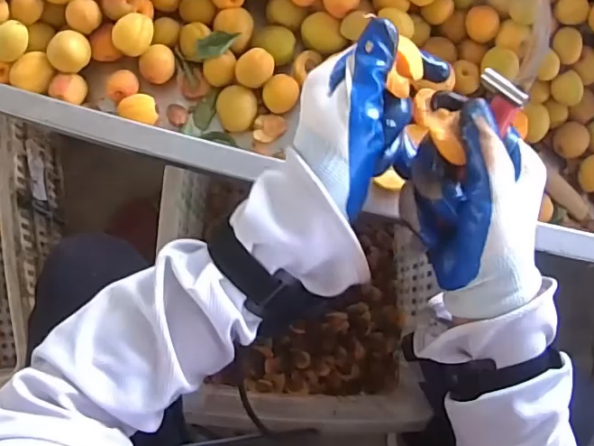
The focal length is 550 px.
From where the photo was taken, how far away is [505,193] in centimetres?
31.8

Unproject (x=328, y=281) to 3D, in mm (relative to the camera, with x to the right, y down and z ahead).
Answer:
(21, 38, 359)

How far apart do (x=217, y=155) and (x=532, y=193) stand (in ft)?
0.89

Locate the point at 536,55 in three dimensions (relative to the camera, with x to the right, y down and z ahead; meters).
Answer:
(0.155, -0.097, 0.317)

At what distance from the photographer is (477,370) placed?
35.6 centimetres

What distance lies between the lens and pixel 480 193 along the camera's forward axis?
0.32 metres

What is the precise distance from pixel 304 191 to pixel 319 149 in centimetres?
2.7

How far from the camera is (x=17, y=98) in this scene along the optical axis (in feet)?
1.56

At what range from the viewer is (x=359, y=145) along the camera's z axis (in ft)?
1.08

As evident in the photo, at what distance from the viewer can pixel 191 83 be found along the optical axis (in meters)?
0.54

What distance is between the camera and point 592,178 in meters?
0.52

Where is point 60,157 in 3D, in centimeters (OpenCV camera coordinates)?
(-41.2, -10.5, 90.2)

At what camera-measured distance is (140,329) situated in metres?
0.34

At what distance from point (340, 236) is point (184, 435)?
0.31 m

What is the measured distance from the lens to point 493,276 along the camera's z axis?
0.33 meters

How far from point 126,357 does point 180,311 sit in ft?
0.15
